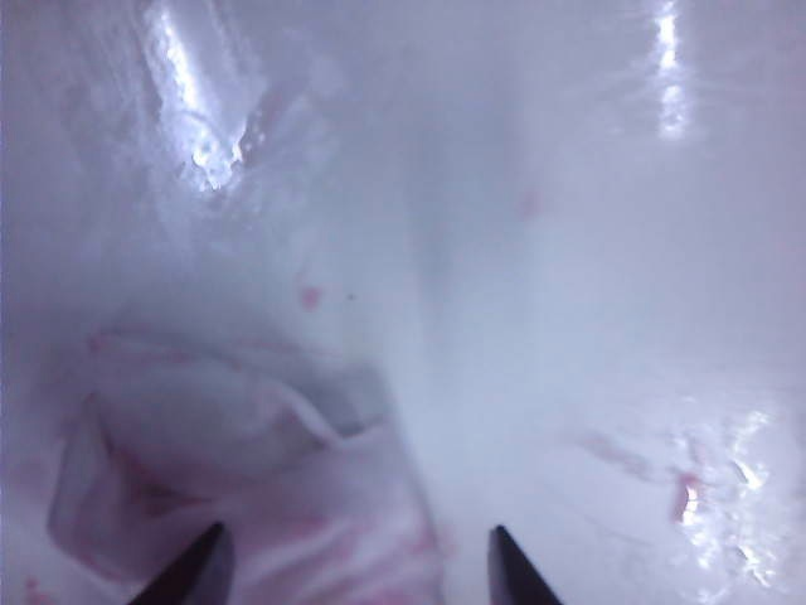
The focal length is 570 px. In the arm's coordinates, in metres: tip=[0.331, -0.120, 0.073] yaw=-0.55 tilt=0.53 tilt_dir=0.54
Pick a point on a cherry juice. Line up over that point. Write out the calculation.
Cherry juice: at (309, 299)
Going straight down, the gripper lands at: (322, 443)
Gap right in the image ≈ -0.004 m
Gap up in the image ≈ 0.036 m
Image right, in the arm's axes = (cos(yaw), sin(yaw)) = (cos(-0.55), sin(-0.55)) = (0.853, -0.523)
Image up, in the arm's axes = (-sin(yaw), cos(yaw)) = (0.523, 0.853)
Move = gap right · image right + gap up · image up = -0.004 · (0.853, -0.523) + 0.036 · (0.523, 0.853) = (0.015, 0.033) m
Target = tip + move = (0.331, -0.120) + (0.015, 0.033) = (0.346, -0.087) m
Length of the move = √(0.015² + 0.033²) = 0.036 m
Lined up to begin with (within 0.02 m)? 0.036 ≥ 0.02, so no
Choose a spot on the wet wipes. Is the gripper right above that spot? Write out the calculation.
Wet wipes: at (241, 479)
Going straight down, the gripper lands at: (322, 443)
Gap right in the image ≈ -0.019 m
Gap up in the image ≈ -0.007 m
Image right, in the arm's axes = (cos(yaw), sin(yaw)) = (cos(-0.55), sin(-0.55)) = (0.853, -0.523)
Image up, in the arm's axes = (-sin(yaw), cos(yaw)) = (0.523, 0.853)
Move = gap right · image right + gap up · image up = -0.019 · (0.853, -0.523) + (-0.007) · (0.523, 0.853) = (-0.020, 0.004) m
Target = tip + move = (0.331, -0.120) + (-0.020, 0.004) = (0.311, -0.116) m
Length of the move = √((-0.020)² + 0.004²) = 0.02040 m
Lined up (within 0.02 m)? 0.02040 ≥ 0.02, so no
